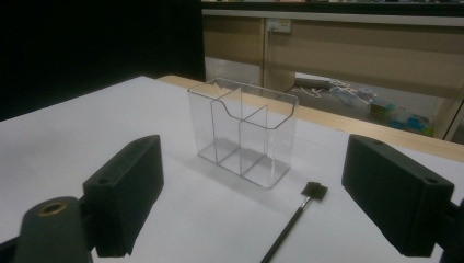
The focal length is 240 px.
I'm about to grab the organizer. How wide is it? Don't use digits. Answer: One hundred thirty-four millimetres.
